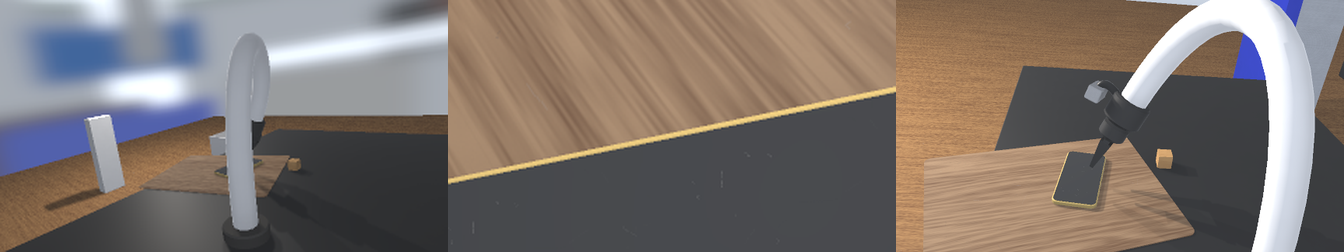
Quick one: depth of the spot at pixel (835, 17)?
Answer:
16.7cm
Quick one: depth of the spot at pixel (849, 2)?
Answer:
16.7cm
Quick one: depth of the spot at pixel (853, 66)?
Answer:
16.1cm
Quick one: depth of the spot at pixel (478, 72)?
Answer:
17.9cm
